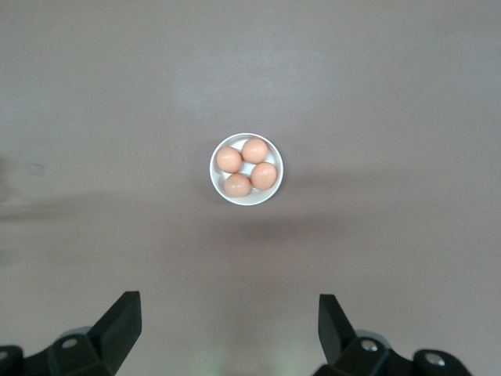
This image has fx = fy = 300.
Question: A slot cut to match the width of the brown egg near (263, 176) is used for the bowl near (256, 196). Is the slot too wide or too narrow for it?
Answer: too narrow

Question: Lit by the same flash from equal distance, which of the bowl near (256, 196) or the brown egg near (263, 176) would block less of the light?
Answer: the brown egg

